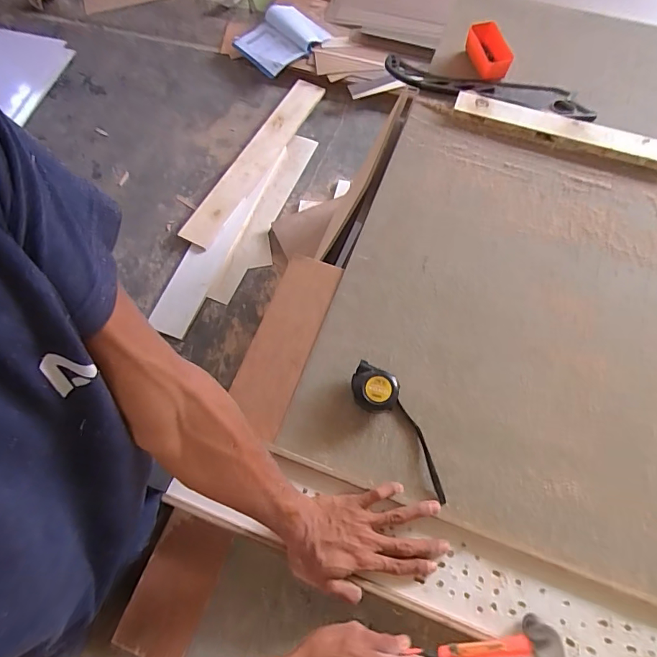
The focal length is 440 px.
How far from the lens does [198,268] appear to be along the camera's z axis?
157.5 centimetres

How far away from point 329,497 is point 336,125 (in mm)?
1643

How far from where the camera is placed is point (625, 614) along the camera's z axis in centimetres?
50.4

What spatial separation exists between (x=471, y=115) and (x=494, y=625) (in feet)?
2.567

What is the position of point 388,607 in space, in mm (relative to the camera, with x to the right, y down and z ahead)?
(72, 335, 525)

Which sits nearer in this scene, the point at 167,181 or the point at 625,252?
the point at 625,252

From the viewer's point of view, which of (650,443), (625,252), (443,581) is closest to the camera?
(443,581)

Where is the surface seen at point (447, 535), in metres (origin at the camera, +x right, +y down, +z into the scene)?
(0.146, 0.253, 0.535)

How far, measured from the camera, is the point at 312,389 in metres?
0.622

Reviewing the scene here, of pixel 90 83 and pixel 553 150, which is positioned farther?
pixel 90 83

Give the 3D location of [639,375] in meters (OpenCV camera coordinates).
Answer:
(0.460, 0.070, 0.646)

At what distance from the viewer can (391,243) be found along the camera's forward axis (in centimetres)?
71.5

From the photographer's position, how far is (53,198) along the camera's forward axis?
0.256 metres

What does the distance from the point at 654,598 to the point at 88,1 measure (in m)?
2.827

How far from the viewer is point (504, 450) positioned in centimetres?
58.7

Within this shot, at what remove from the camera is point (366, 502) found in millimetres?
536

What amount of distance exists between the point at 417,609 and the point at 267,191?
147.7 cm

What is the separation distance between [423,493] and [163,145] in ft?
5.735

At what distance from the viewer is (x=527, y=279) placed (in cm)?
70.0

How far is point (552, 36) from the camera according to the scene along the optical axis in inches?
34.67

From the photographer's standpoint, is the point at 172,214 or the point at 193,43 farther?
the point at 193,43

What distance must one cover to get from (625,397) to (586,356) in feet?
0.248

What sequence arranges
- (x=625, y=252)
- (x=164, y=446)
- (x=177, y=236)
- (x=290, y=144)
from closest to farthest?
(x=164, y=446), (x=625, y=252), (x=177, y=236), (x=290, y=144)
